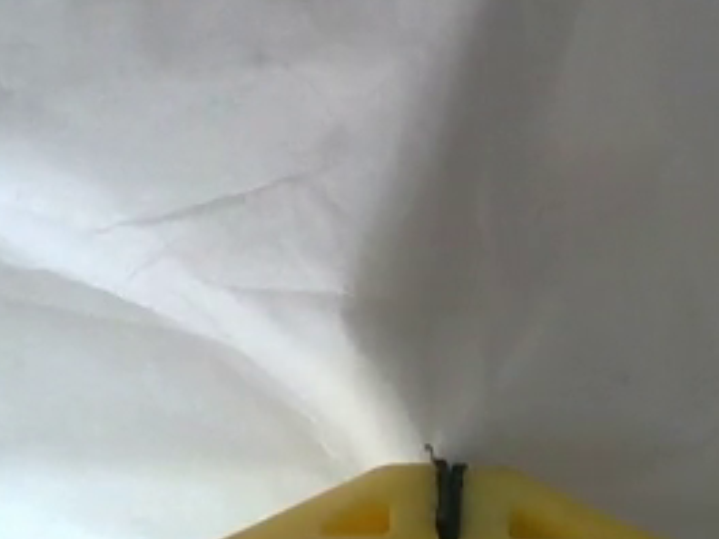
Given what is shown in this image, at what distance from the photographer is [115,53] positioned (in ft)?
0.38

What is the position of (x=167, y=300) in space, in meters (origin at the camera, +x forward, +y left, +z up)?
(0.103, 0.018, -0.003)

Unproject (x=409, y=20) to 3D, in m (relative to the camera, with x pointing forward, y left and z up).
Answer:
(0.100, -0.005, 0.024)

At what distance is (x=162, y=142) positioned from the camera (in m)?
0.11

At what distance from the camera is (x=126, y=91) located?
0.368 ft

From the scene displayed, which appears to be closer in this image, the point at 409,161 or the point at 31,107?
the point at 409,161

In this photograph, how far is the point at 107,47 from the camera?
0.382ft

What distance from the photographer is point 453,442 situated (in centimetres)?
9.5

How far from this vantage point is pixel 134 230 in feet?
0.34

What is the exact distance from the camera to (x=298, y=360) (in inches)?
3.79

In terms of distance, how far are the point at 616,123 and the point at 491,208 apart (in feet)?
0.06

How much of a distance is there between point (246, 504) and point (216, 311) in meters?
0.02

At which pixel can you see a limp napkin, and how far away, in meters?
[497,112], 0.100 meters

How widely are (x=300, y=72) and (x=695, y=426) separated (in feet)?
0.17

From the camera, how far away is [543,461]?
10.0 centimetres

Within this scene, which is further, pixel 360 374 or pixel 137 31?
pixel 137 31

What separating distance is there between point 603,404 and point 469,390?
14mm
